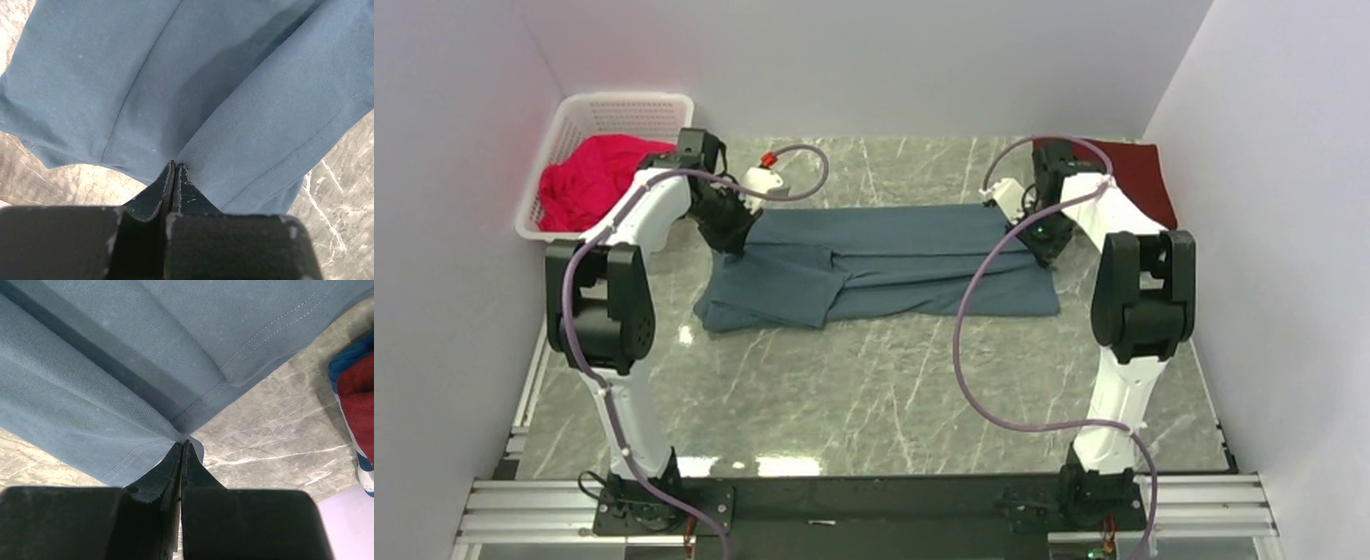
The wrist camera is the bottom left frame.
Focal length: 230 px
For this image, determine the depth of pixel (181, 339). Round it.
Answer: 0.14 m.
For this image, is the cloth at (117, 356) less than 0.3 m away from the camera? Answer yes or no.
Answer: Yes.
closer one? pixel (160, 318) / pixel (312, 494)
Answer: Pixel (160, 318).
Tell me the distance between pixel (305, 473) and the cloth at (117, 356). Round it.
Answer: 0.23 m.
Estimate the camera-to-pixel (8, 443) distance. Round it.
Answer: 0.17 m.
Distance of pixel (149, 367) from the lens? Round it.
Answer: 0.15 m.
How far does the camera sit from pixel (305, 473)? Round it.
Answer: 0.25 m.
